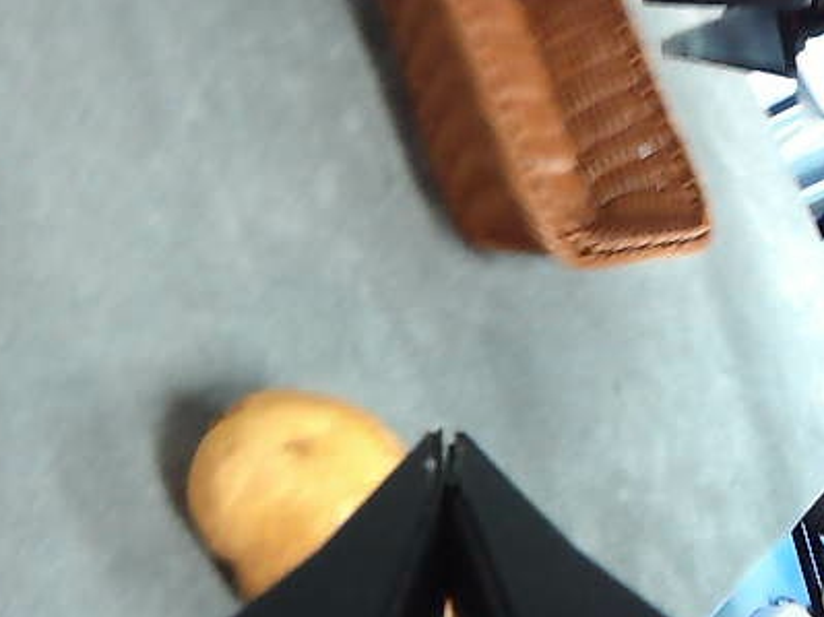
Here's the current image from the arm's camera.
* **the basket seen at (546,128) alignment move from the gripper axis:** right by 2.4 inches and down by 1.6 inches
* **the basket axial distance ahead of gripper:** 17.1 inches
